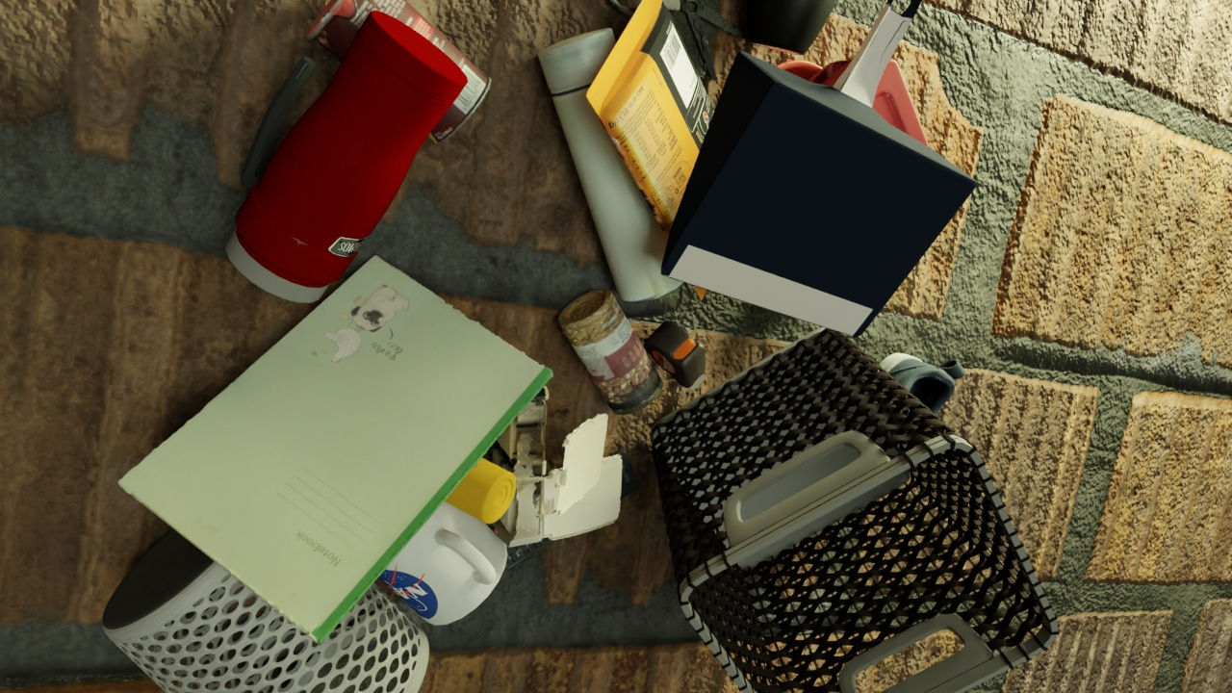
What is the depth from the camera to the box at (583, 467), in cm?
72.8
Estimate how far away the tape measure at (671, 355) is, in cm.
83.8
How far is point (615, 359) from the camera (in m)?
0.78
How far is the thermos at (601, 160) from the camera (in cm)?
76.7
